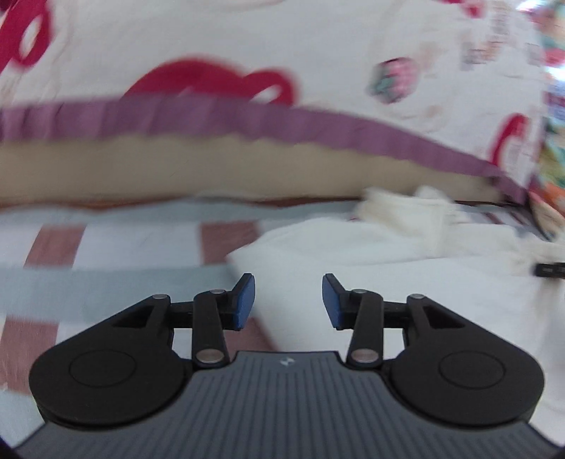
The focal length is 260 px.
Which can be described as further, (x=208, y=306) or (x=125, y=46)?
(x=125, y=46)

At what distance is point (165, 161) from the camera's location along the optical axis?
0.278 m

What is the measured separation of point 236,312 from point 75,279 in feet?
0.743

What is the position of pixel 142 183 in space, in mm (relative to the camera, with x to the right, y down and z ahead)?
(-176, -50, 285)

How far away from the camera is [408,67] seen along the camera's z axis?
27.0 centimetres

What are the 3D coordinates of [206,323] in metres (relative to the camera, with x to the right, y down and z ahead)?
(-0.026, 0.032, 0.078)

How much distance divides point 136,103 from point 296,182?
0.221 m

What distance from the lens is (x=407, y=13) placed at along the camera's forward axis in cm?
22.3

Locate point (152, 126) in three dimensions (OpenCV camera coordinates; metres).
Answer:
(-0.146, -0.107, 0.246)

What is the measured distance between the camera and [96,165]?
250 millimetres

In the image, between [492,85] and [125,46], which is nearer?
[125,46]

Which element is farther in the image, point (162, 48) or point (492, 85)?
point (492, 85)

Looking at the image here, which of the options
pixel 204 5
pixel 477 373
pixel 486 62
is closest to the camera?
pixel 477 373

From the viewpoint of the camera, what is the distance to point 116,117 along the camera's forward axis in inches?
8.86

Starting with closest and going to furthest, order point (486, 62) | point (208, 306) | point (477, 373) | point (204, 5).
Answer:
point (477, 373) < point (208, 306) < point (204, 5) < point (486, 62)

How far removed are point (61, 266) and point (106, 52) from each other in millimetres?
233

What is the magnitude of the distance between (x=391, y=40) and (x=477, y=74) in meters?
0.187

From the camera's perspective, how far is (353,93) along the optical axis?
280 millimetres

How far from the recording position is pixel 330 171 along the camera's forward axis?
34.7 centimetres

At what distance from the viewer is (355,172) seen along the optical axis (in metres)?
0.359

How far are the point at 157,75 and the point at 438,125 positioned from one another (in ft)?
1.251

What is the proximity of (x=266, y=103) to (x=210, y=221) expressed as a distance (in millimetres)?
155

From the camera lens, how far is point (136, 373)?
50 mm
